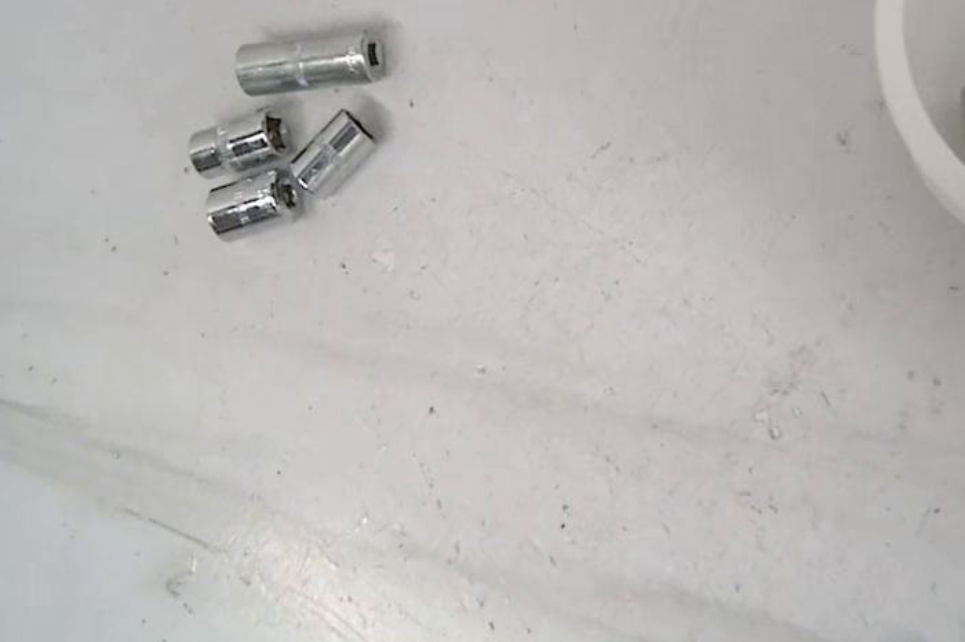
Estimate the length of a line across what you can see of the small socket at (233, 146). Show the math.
True span: about 3.3 cm
Opposite edges: (190, 162), (284, 129)
Apparent span = sqrt((284 - 190)^2 + (162 - 129)^2) = 100 px
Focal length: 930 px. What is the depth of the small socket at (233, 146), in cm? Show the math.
Distance = focal length * true span / apparent span = 930 * 3.3 / 100 = 30.7 cm
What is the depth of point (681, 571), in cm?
25.4
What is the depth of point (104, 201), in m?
0.330
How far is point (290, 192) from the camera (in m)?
0.305
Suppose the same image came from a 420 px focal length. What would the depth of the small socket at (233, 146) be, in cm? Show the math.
Distance = focal length * true span / apparent span = 420 * 3.3 / 100 = 13.9 cm
